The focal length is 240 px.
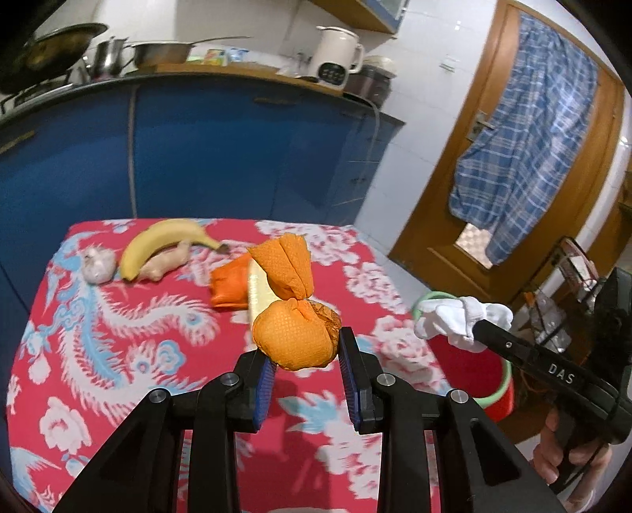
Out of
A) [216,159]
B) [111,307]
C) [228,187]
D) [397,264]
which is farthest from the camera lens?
[397,264]

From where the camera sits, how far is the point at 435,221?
1199 millimetres

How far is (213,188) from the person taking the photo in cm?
58.9

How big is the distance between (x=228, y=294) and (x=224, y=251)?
0.100 metres

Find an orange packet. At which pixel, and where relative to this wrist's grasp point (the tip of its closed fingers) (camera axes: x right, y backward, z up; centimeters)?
(229, 286), offset (-8.9, -12.9, 1.6)

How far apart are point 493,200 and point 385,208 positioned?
647mm

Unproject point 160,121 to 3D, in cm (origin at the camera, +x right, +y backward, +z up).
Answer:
(-30.4, -35.6, 30.1)

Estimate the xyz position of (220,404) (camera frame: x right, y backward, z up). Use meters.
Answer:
(-0.028, -0.063, -0.041)

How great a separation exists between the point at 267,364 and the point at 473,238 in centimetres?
136.6

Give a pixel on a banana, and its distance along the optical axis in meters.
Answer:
[158,245], 0.289 meters

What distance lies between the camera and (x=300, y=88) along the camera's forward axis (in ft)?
1.801

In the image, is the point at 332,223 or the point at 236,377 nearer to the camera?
the point at 236,377

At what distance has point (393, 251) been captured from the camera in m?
1.444

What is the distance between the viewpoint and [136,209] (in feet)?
1.459

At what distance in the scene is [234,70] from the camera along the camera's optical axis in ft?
1.218

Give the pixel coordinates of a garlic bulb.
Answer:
(99, 264)

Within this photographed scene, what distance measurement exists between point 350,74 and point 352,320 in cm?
120.9

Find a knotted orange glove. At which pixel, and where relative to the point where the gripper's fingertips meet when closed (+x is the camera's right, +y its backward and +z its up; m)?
(294, 336), offset (-0.006, 0.032, 0.007)

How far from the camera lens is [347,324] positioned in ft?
1.010

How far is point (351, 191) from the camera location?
1.220m

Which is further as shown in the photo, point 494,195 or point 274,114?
point 494,195

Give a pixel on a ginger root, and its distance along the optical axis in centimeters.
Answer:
(166, 266), 27.3 centimeters

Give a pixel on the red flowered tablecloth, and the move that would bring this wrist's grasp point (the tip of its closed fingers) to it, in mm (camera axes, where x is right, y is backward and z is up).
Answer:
(119, 336), offset (-209, -68, -37)
